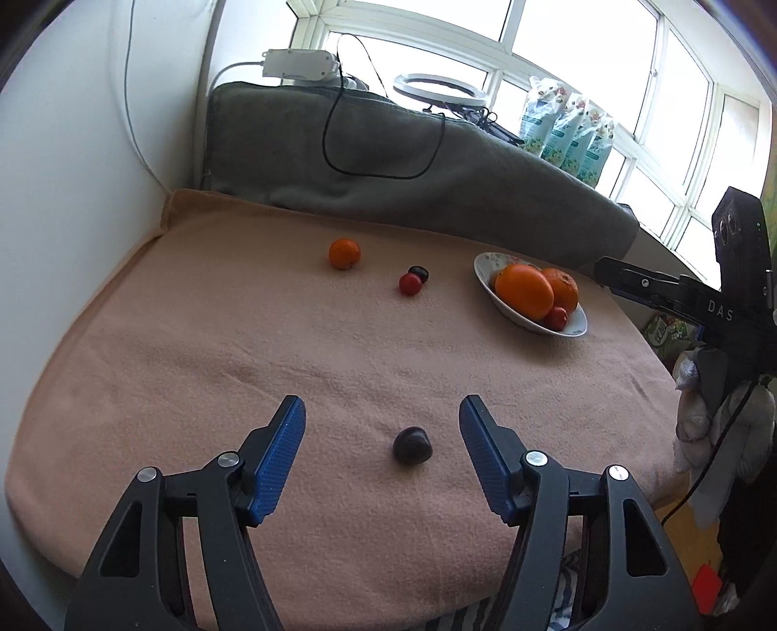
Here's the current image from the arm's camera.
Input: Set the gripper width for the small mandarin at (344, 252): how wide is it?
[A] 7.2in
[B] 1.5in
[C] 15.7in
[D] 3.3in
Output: B
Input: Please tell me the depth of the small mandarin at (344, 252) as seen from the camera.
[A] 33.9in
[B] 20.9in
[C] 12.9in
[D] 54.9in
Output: C
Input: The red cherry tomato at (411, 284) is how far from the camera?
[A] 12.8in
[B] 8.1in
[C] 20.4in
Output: A
